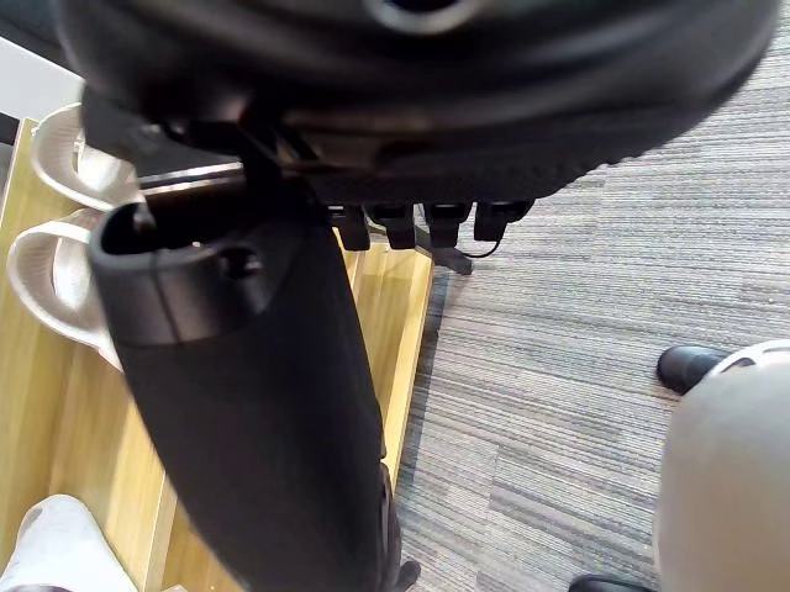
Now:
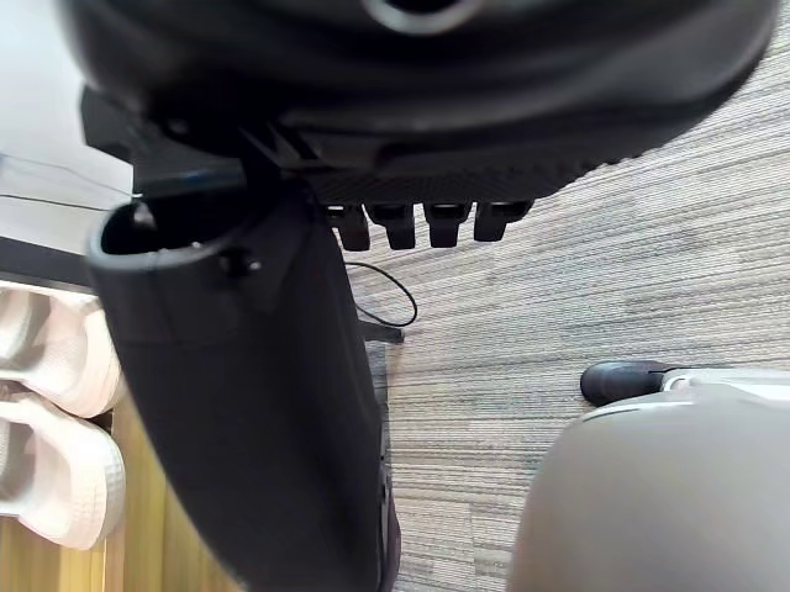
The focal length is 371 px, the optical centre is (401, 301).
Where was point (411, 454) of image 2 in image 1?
[451, 386]
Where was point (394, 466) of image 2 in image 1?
[431, 393]
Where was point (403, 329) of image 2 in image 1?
[474, 262]
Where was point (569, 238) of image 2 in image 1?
[697, 203]
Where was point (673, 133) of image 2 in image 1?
on the gripper
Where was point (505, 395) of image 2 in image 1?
[568, 354]
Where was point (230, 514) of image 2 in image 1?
on the gripper
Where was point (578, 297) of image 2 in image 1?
[686, 271]
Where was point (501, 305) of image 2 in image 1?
[592, 260]
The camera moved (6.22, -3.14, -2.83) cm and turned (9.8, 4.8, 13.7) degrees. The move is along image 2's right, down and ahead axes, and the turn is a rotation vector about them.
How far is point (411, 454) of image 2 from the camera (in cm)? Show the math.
Same point in image 1: (451, 386)
Lens distortion: small
With the camera's turn undone = (451, 386) rotated by (-9.8, -4.8, -13.7) degrees = (449, 443)
Shift in x = 449 - 411 = 38 px
Pixels from centre = 449 - 401 = 48 px
Depth = (focal length * move right - pixels from centre * move ahead) / shift = (371 * 6.22 - 48 * (-2.83)) / 38 = (2307.62 - (-135.84)) / 38 = 2443.46 / 38 = 64.3 cm
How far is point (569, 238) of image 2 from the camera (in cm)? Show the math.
Same point in image 1: (697, 203)
Lens distortion: small
With the camera's turn undone = (697, 203) rotated by (-9.8, -4.8, -13.7) degrees = (618, 215)
Shift in x = 618 - 569 = 49 px
Pixels from centre = 618 - 401 = 217 px
Depth = (focal length * move right - pixels from centre * move ahead) / shift = (371 * 6.22 - 217 * (-2.83)) / 49 = (2307.62 - (-614.11)) / 49 = 2921.73 / 49 = 59.6 cm
